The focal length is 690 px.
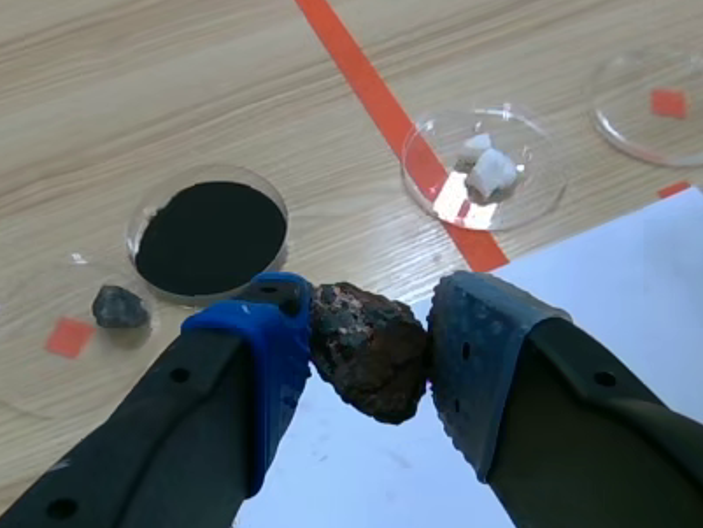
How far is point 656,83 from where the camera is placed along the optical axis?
17.29 inches

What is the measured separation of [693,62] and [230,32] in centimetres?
29.9

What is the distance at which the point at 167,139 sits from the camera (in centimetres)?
42.5

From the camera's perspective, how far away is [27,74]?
46.4 centimetres

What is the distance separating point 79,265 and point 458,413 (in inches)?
11.51

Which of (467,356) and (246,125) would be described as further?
(246,125)

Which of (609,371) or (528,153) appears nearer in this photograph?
(609,371)

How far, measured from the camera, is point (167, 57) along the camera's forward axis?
1.537ft

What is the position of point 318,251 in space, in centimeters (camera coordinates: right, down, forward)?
(-1.8, -0.6, 37.4)

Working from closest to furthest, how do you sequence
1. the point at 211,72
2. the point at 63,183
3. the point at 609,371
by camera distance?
1. the point at 609,371
2. the point at 63,183
3. the point at 211,72

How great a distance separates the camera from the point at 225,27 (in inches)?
19.05

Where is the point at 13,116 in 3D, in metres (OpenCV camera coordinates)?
(-0.220, -0.096, 0.442)

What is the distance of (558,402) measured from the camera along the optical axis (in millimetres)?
104

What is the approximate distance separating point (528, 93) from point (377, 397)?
0.334m

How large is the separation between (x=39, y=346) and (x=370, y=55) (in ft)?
0.901

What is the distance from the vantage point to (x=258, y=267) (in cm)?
36.5

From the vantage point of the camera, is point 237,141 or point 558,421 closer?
point 558,421

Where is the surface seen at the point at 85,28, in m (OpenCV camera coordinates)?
(-0.189, -0.166, 0.488)

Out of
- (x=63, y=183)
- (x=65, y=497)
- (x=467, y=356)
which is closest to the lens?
(x=65, y=497)

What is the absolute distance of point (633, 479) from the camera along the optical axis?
0.289ft

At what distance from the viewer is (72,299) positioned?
361 millimetres

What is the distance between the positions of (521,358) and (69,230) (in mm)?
334
